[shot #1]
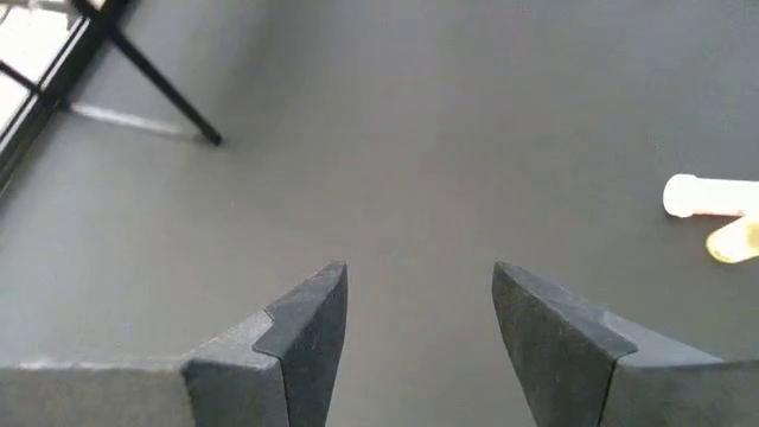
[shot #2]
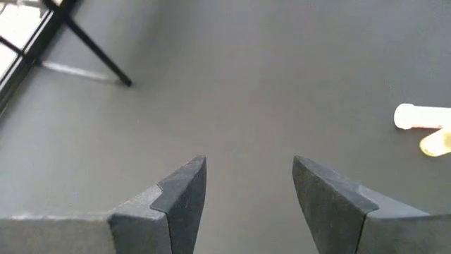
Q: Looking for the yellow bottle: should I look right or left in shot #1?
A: right
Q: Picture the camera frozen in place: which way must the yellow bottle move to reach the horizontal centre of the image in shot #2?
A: left
